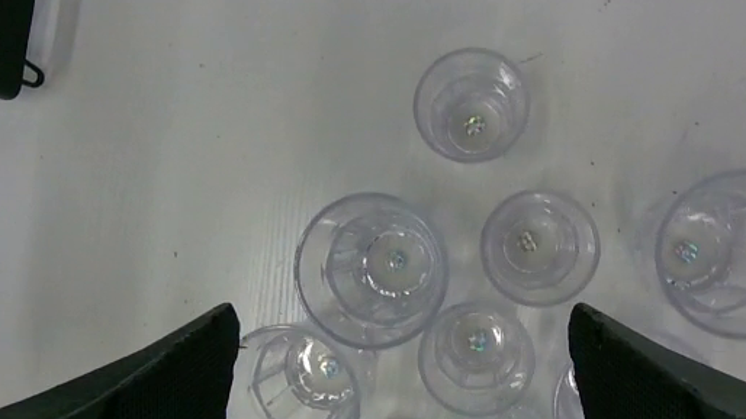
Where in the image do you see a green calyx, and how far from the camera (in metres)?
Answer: not in frame
